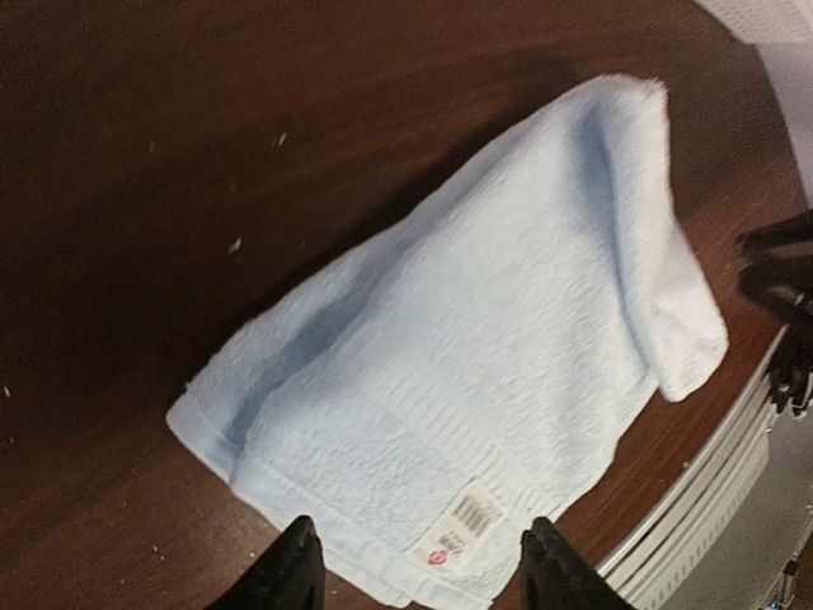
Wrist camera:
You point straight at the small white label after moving 0.01 m right and 0.08 m down.
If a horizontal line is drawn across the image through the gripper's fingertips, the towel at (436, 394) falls above it.
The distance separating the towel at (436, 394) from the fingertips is 0.08 m.
